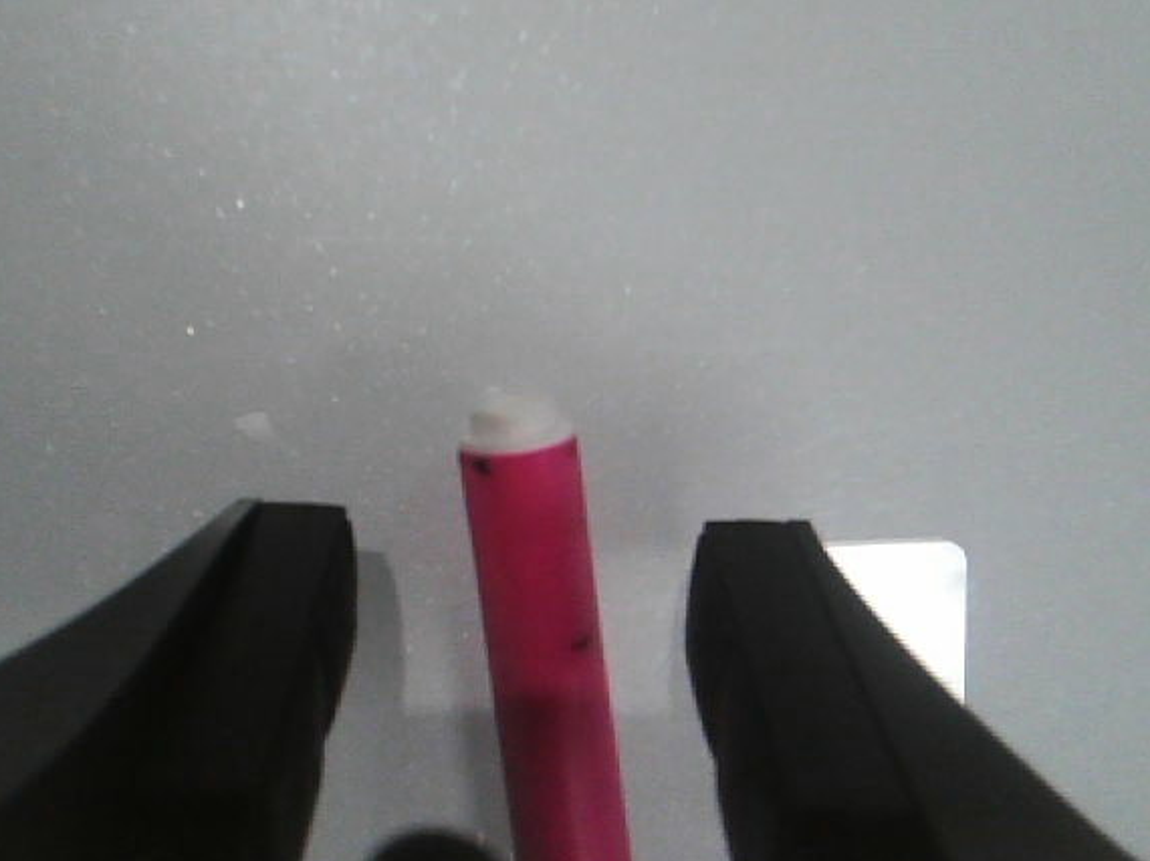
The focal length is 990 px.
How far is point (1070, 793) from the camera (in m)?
0.151
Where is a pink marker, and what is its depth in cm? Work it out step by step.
Position in the image: (523, 482)
Endpoints: (489, 649), (601, 635)
Size in pixels = sqrt((601 - 489)^2 + (649 - 635)^2) = 113 px
True size: about 1.5 cm
Depth = focal length * true size / size in pixels = 990 * 1.5 / 113 = 13.1 cm
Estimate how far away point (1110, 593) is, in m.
0.150
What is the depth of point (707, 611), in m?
0.107
